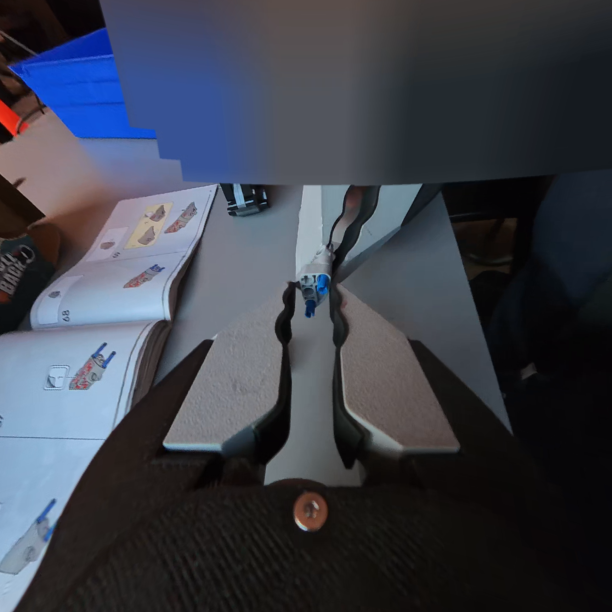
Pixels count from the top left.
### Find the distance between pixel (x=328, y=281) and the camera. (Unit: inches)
Pixel (x=328, y=281) sits about 5.4 in away.

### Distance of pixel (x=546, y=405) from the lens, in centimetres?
The camera is 18.9 cm from pixel (x=546, y=405).

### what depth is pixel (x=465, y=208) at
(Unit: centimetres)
Somewhere near 35.2 cm.

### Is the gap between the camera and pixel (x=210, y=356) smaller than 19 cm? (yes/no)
Yes

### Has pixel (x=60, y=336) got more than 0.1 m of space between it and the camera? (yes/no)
Yes

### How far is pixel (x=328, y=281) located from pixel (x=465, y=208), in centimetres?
Around 30.7 cm.

